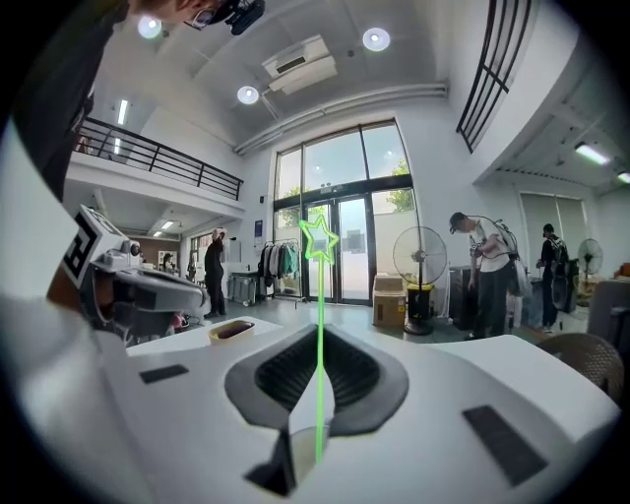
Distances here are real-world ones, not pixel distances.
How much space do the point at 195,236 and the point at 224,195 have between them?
3593 millimetres

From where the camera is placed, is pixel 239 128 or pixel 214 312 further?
pixel 239 128

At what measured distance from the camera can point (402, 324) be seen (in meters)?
1.955

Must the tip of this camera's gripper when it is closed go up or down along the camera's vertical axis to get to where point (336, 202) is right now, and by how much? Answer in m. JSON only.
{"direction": "up", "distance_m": 1.167}

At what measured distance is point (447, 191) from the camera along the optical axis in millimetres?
2194

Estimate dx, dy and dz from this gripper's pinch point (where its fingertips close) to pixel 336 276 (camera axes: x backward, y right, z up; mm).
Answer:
(-3209, 386, -551)

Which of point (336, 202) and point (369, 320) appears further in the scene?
point (336, 202)

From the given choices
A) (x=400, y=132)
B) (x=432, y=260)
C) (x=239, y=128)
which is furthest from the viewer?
(x=239, y=128)

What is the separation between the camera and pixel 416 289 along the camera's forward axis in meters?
2.135

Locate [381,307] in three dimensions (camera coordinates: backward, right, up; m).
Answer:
(-2.095, 0.950, -0.892)

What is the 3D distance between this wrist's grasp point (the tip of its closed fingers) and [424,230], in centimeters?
249.0

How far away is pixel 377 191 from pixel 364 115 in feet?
6.881

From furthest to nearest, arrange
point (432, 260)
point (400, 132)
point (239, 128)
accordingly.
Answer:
point (239, 128)
point (400, 132)
point (432, 260)

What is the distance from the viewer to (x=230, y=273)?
3858 millimetres

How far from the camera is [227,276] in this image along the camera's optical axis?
3797mm

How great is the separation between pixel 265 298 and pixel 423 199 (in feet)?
14.179

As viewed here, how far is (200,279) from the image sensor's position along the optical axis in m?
5.095

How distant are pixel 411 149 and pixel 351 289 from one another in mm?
3353

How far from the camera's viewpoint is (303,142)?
3.864m

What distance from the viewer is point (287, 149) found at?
13.473 feet

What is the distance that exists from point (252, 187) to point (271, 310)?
363.3 cm

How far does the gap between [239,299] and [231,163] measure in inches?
169.76

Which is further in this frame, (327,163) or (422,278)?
(327,163)

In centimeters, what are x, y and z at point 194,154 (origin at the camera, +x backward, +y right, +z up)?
(-303.2, -355.6, 272.0)

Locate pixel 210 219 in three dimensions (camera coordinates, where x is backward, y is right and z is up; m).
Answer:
(-4.766, -4.089, 1.143)

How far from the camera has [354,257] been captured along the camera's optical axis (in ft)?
10.425

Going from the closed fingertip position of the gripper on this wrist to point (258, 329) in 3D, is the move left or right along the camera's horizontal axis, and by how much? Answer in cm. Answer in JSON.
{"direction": "left", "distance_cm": 25.1}
